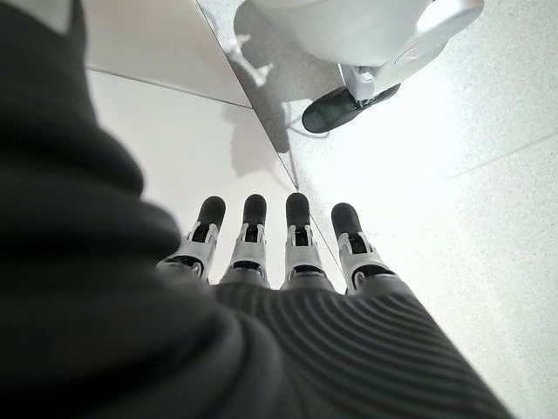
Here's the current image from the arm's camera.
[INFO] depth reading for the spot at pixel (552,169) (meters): 0.51
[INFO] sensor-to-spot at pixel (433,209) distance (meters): 0.59
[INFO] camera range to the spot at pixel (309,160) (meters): 0.64
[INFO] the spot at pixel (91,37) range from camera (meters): 0.21
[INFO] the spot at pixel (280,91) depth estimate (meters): 0.61
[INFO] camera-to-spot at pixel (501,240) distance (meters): 0.57
